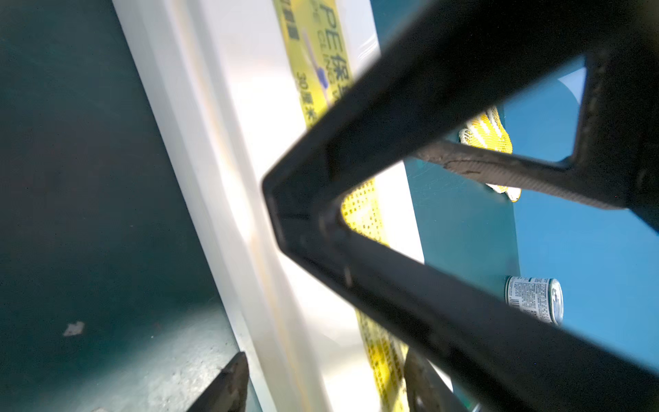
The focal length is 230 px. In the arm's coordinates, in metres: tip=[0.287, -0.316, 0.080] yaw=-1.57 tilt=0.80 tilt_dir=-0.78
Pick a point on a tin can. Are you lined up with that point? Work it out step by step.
Tin can: pixel (534, 295)
Where the gripper would land, going straight down: (326, 347)
Error right in the image ≈ 0.444 m
Error up in the image ≈ -0.052 m (measured parallel to the ground, though from here the point appears above the landing spot)
Image right, in the arm's axes = (cos(yaw), sin(yaw)) = (cos(-1.57), sin(-1.57)) = (0.001, -1.000)
Image up, in the arm's axes = (-sin(yaw), cos(yaw)) = (1.000, 0.001)
Move = error right * image right + error up * image up = 0.444 * (0.001, -1.000) + (-0.052) * (1.000, 0.001) = (-0.052, -0.444) m
New position = tip + move = (0.287, -0.316) + (-0.052, -0.444) = (0.235, -0.760) m
Length of the move = sqrt((-0.052)^2 + (-0.444)^2) = 0.447 m
Lined up (within 0.02 m)? 0.447 >= 0.02, so no
